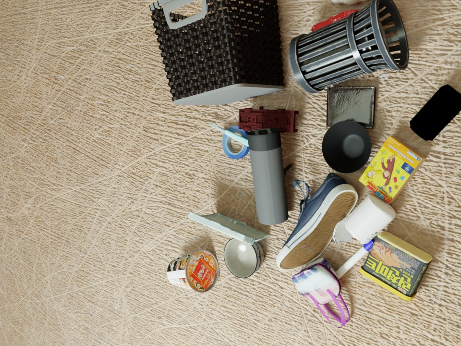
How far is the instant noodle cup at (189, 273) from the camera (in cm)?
133.0
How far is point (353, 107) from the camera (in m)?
1.04
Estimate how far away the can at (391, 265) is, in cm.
100.3
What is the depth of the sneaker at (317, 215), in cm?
111.6
